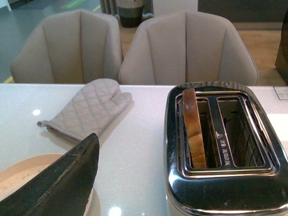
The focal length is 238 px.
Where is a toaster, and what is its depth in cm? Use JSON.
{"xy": [229, 182], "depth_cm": 26.1}
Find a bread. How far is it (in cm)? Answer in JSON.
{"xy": [193, 126], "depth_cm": 29.4}
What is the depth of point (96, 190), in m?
0.46
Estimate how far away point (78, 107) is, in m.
0.63
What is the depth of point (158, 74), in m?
0.91
